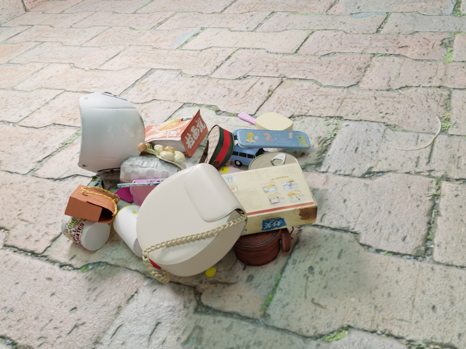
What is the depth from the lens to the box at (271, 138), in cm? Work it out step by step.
Opposite edges: (236, 138), (309, 139)
Actual size across the line of sight ≈ 20.4 cm
Apparent size = √((309 - 236)² + (139 - 138)²) = 73 px
Focal length ≈ 450 px
Distance from the camera = focal length · actual size / apparent size = 450 · 20.4 / 73 = 125.8 cm
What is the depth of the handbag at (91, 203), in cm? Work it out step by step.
Opposite edges: (69, 198), (117, 210)
Actual size across the line of sight ≈ 12.2 cm
Apparent size = √((117 - 69)² + (210 - 198)²) = 49 px
Distance from the camera = focal length · actual size / apparent size = 450 · 12.2 / 49 = 112.0 cm
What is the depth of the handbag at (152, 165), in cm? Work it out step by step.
Opposite edges: (122, 163), (185, 159)
Actual size across the line of sight ≈ 16.9 cm
Apparent size = √((185 - 122)² + (163 - 159)²) = 63 px
Distance from the camera = focal length · actual size / apparent size = 450 · 16.9 / 63 = 120.7 cm
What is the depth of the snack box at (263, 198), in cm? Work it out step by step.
Opposite edges: (221, 174), (315, 220)
Actual size across the line of sight ≈ 23.1 cm
Apparent size = √((315 - 221)² + (220 - 174)²) = 105 px
Distance from the camera = focal length · actual size / apparent size = 450 · 23.1 / 105 = 99.0 cm
